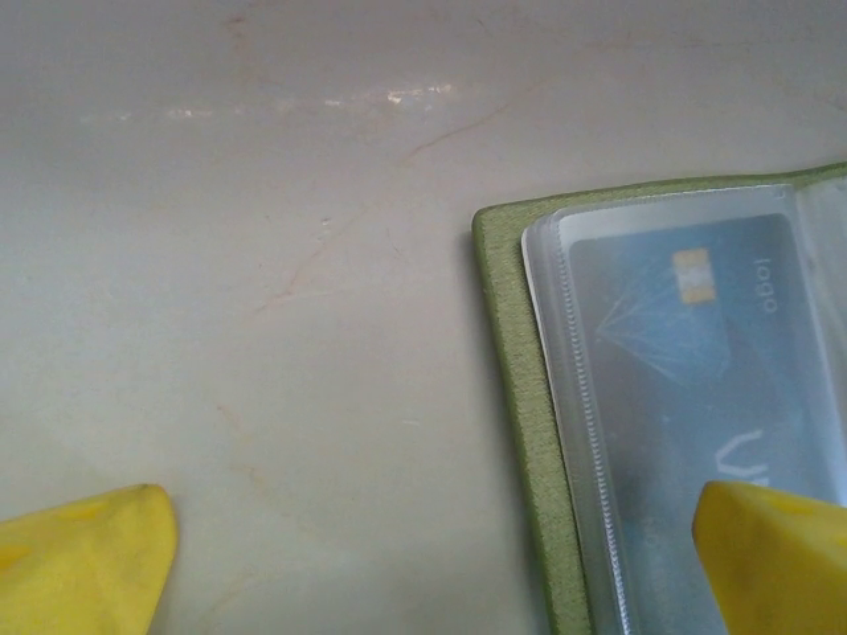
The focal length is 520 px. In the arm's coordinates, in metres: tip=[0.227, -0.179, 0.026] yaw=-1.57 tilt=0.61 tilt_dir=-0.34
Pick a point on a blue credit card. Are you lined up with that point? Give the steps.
Blue credit card: at (675, 359)
Where the gripper would land if lowered straight down: (420, 497)
Gap right in the image ≈ 0.050 m
Gap up in the image ≈ 0.027 m
Image right, in the arm's axes = (cos(yaw), sin(yaw)) = (cos(-1.57), sin(-1.57)) = (0.001, -1.000)
Image up, in the arm's axes = (-sin(yaw), cos(yaw)) = (1.000, 0.001)
Move = gap right * image right + gap up * image up = 0.050 * (0.001, -1.000) + 0.027 * (1.000, 0.001) = (0.027, -0.050) m
Target = tip + move = (0.227, -0.179) + (0.027, -0.050) = (0.254, -0.229) m
Length of the move = sqrt(0.027^2 + (-0.050)^2) = 0.057 m
Lined up (within 0.02 m)? 0.057 >= 0.02, so no
